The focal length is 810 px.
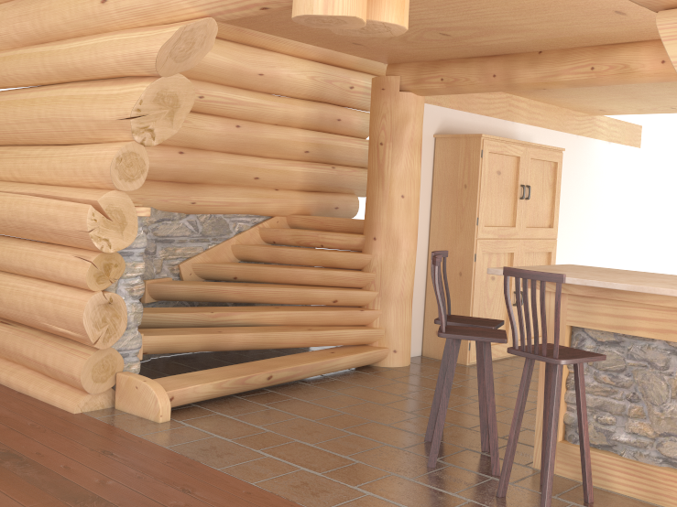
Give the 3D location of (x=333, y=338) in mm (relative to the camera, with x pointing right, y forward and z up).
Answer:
(-46, 7755, -804)

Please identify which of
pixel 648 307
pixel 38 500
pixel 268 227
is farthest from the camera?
pixel 268 227

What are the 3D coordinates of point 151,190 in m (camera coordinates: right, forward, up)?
(-1.77, 7.60, 0.59)

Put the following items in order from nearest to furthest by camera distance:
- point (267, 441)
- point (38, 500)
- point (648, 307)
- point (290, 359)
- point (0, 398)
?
point (38, 500), point (648, 307), point (267, 441), point (0, 398), point (290, 359)

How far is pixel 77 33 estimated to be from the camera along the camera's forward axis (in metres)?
5.99

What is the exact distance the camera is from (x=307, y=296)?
26.2 ft

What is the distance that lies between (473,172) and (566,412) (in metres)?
3.73

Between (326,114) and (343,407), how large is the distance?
3.92 m

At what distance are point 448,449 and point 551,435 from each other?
1181 millimetres

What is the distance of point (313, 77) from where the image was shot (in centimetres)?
889

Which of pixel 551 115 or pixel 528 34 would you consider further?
pixel 551 115

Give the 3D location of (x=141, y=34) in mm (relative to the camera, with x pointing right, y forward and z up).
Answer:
(-1321, 5353, 1472)

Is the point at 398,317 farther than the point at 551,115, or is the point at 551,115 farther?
the point at 551,115

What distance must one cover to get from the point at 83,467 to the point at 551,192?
21.9 ft

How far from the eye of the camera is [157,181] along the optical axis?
25.4 ft

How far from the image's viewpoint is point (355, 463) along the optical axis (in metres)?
5.15

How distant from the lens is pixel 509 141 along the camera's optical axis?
8776mm

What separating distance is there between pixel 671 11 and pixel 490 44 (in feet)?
12.7

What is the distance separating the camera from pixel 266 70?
27.5ft

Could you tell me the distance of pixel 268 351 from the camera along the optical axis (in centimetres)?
859

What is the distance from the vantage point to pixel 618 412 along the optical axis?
4992 millimetres

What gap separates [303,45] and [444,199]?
2276mm

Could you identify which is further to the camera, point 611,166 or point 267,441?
point 611,166
